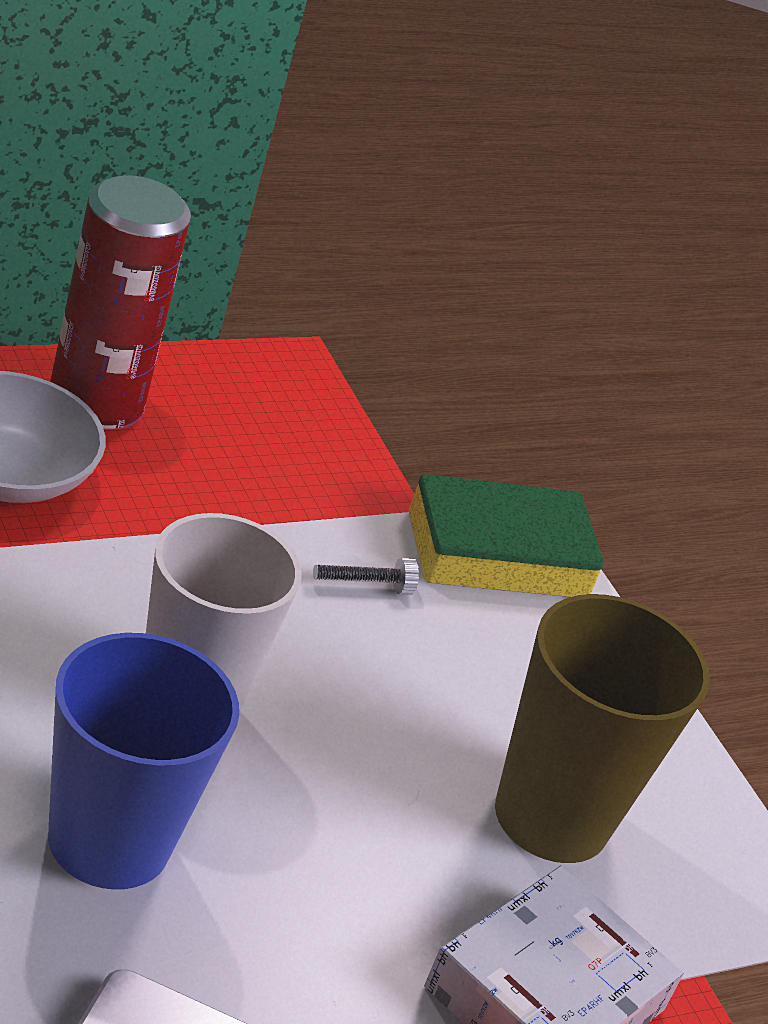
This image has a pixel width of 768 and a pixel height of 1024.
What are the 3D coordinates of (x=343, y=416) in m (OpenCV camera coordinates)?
(-0.023, -0.054, 1.284)

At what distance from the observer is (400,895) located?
101.1 cm

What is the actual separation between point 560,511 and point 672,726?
9.80 inches

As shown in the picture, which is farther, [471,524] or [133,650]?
[471,524]

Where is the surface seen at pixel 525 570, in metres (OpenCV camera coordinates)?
(0.075, 0.031, 1.188)

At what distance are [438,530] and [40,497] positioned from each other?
20.7 cm

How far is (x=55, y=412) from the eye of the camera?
3.909 ft

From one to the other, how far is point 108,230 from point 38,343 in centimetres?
32.6

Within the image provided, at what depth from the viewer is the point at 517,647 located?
1165 mm

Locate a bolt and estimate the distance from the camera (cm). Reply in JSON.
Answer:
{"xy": [397, 575], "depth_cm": 116.5}

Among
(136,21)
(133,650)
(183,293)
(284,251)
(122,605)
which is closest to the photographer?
(133,650)

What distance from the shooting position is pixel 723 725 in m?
2.250

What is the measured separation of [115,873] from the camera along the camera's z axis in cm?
96.2

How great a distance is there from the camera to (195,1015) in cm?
91.5

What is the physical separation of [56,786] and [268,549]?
0.514 feet

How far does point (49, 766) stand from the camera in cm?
101.6

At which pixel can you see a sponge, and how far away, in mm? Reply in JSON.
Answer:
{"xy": [504, 536], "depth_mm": 1189}

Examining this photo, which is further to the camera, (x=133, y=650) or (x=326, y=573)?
(x=326, y=573)

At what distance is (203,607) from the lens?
0.985m
